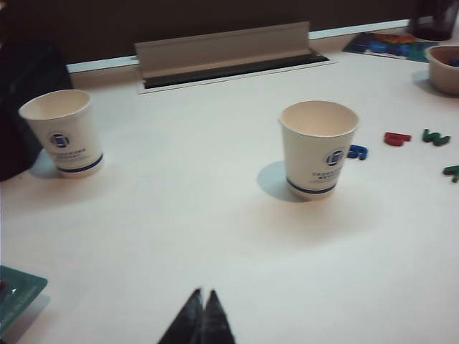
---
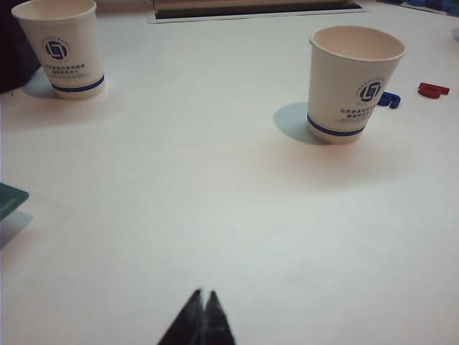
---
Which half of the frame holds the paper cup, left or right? Right.
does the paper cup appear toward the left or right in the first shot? Right.
